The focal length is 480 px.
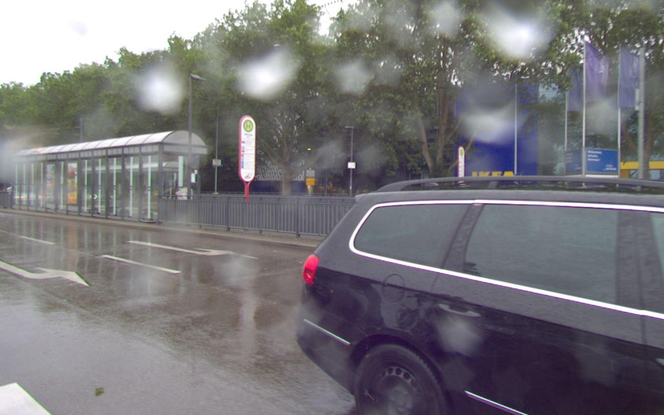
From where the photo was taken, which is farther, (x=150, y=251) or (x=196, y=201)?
(x=196, y=201)

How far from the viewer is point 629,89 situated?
30.0 m

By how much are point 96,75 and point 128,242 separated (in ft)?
183

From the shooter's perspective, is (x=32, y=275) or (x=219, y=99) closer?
(x=32, y=275)

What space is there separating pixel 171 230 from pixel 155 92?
35.7 meters

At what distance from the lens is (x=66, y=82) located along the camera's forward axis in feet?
209

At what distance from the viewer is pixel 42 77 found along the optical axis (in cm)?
6334

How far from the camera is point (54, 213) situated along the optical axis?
2280 cm

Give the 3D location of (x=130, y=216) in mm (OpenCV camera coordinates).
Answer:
(-7207, 269, 17675)

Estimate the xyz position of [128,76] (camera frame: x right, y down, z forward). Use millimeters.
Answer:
(-22689, -14286, 54372)

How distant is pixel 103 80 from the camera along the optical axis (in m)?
58.3

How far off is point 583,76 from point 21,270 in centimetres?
3069

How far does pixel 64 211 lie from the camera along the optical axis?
21837mm

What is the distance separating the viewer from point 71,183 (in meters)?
21.4

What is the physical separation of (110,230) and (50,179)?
957 cm

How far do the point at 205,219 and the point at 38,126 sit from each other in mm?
61984

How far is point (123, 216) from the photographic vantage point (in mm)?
18246

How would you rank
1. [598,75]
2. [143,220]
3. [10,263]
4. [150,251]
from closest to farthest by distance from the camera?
[10,263] < [150,251] < [143,220] < [598,75]

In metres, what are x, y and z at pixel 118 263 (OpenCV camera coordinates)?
(-3.88, 0.98, 9.06)

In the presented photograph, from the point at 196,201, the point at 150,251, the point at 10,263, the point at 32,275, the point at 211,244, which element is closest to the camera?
the point at 32,275

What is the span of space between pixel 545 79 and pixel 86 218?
24457 mm

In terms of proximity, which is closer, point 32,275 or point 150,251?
point 32,275

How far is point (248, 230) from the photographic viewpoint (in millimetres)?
13133
